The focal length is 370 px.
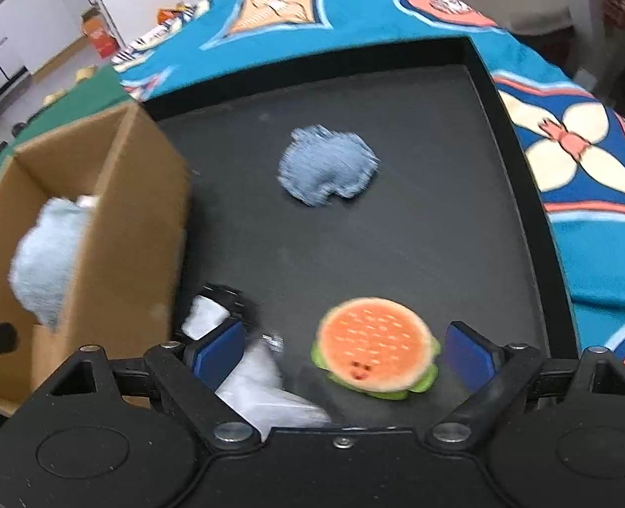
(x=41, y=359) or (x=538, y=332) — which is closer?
(x=538, y=332)

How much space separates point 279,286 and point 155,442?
0.181 metres

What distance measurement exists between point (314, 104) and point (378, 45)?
0.076 meters

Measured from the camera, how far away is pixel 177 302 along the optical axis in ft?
0.812

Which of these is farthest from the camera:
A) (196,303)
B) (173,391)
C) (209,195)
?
(209,195)

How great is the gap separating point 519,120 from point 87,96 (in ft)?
1.937

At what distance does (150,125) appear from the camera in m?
0.217

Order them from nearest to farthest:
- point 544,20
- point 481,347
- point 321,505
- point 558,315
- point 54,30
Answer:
point 321,505
point 481,347
point 558,315
point 544,20
point 54,30

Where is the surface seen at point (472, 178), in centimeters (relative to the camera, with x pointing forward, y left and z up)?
(23.3, -10.8, 5.1)

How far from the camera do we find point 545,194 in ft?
0.712

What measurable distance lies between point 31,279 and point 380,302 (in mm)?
210

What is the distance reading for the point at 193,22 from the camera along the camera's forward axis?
491mm

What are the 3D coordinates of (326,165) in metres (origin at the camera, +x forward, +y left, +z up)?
(0.243, -0.009, 0.059)

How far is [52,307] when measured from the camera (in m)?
0.184

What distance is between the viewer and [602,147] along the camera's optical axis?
21.6 centimetres

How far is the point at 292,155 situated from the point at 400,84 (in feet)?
0.395

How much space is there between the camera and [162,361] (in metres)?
0.084

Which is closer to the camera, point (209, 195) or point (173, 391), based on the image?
point (173, 391)

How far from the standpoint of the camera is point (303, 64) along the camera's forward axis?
297 millimetres

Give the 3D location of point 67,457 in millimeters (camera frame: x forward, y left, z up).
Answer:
(45, 41, -34)

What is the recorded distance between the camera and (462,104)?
0.263 meters

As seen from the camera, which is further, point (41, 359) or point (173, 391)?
point (41, 359)

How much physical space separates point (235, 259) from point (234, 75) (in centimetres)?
17.6
